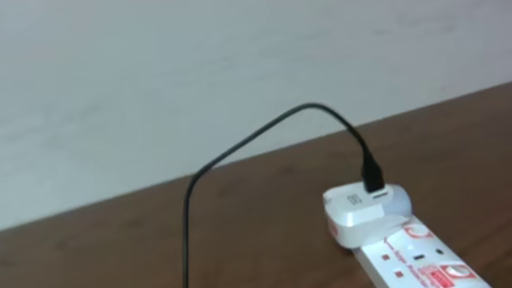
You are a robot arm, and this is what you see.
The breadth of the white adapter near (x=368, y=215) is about 69 mm.
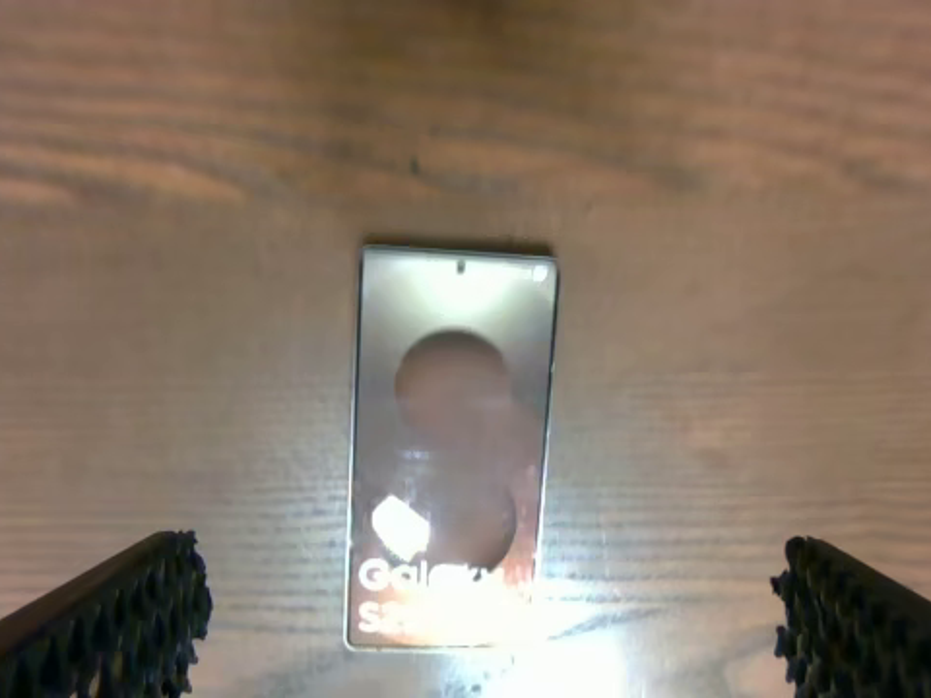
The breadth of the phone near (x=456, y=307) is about 77 mm.
